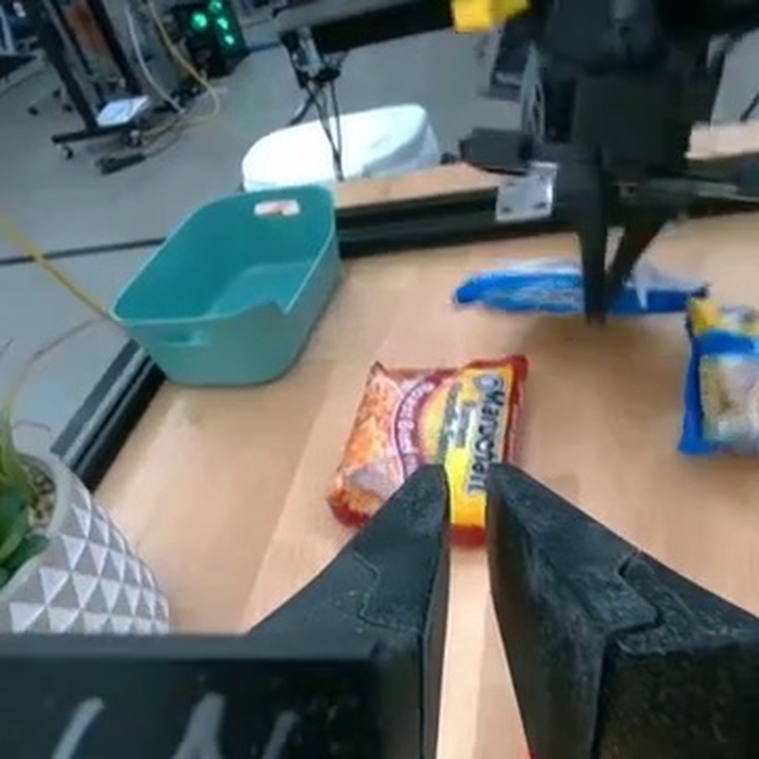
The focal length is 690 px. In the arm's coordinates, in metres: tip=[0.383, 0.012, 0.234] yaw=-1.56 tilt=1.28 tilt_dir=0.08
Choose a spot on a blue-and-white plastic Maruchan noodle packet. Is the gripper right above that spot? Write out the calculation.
Blue-and-white plastic Maruchan noodle packet: at (538, 285)
Going straight down, the gripper lands: below the image
Error right in the image ~ 0.044 m
Error up in the image ~ 0.370 m
Image right, in the arm's axes = (cos(yaw), sin(yaw)) = (cos(-1.56), sin(-1.56)) = (0.011, -1.000)
Image up, in the arm's axes = (-sin(yaw), cos(yaw)) = (1.000, 0.011)
Move = error right * image right + error up * image up = 0.044 * (0.011, -1.000) + 0.370 * (1.000, 0.011) = (0.370, -0.040) m
Target = tip + move = (0.383, 0.012) + (0.370, -0.040) = (0.753, -0.028) m
Length of the move = sqrt(0.370**2 + (-0.040)**2) = 0.372 m
Lined up (within 0.02 m)? 0.372 >= 0.02, so no
